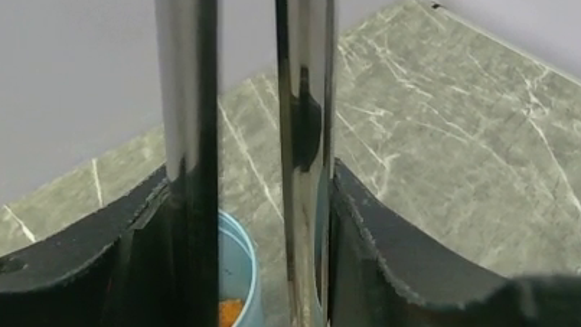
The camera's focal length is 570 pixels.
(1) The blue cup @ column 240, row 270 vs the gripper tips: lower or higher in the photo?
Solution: lower
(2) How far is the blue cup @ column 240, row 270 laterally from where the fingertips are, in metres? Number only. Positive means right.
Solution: -0.020
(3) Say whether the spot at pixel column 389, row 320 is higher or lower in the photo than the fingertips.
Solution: lower
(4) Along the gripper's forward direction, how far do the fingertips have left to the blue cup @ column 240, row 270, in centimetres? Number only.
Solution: 5.8
